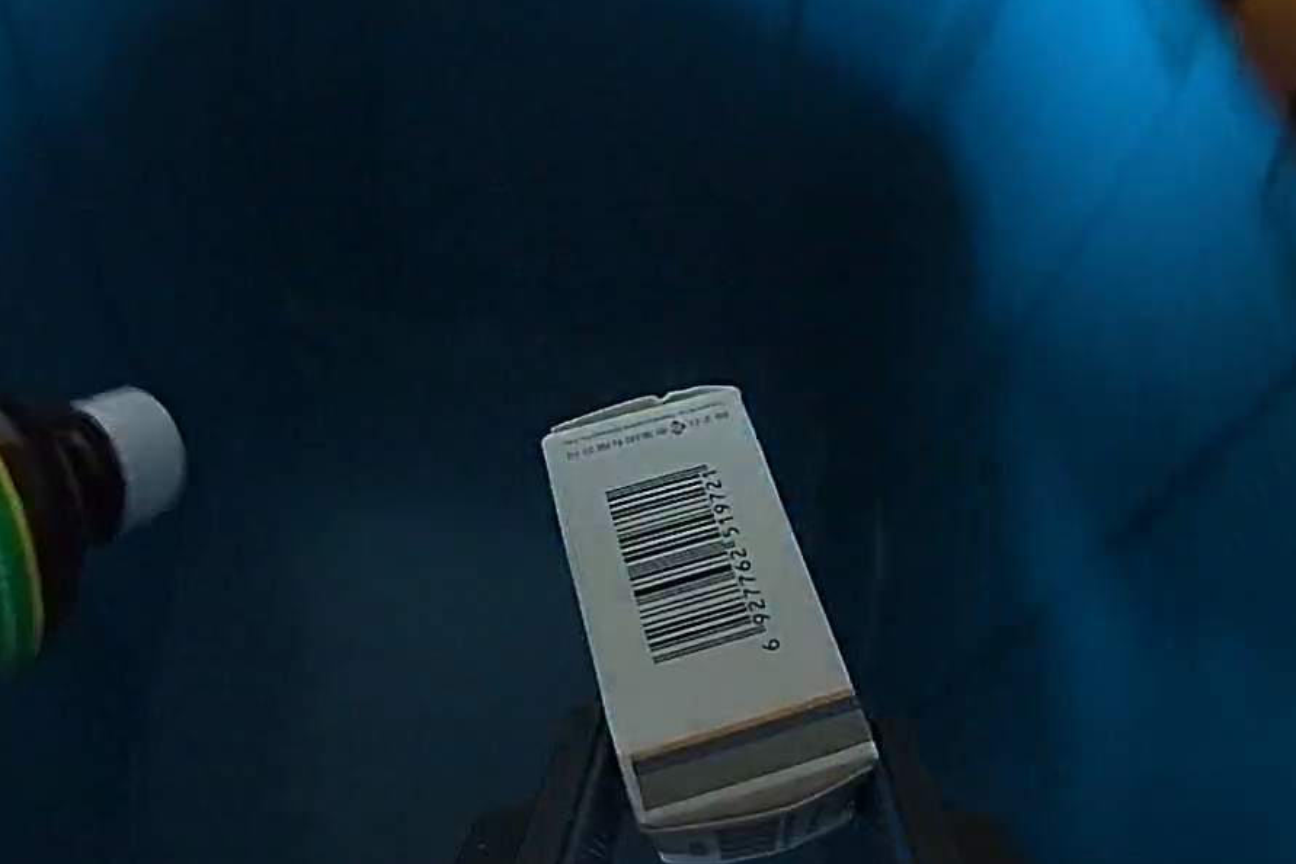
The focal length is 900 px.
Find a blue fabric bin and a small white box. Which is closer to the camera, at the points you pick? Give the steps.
Blue fabric bin: at (396, 136), depth ≈ 38.8 cm
Small white box: at (744, 745), depth ≈ 10.3 cm
Comparison: 10.3 < 38.8
Closer to the camera: small white box
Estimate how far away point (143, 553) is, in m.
0.358
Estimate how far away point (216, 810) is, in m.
0.325
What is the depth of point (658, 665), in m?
0.108
